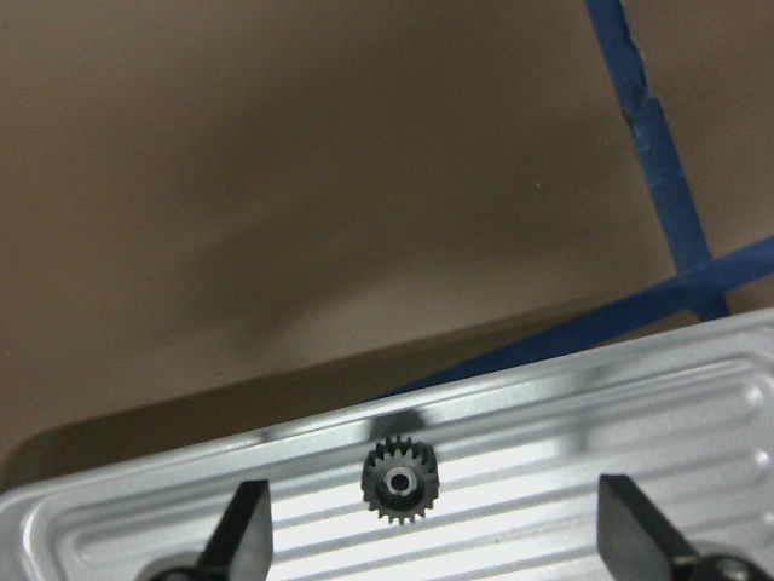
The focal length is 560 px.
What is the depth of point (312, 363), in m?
0.161
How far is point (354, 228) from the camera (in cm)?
15.5
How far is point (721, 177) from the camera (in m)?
0.150
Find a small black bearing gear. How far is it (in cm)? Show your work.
Position in the image: (399, 483)
Edge pixels: (400, 436), (400, 523)
Size in pixels = 523 - 436 = 87 px
Physical size ≈ 2.3 cm
Distance from the camera = focal length × physical size / size in pixels = 560 × 2.3 / 87 = 14.8 cm
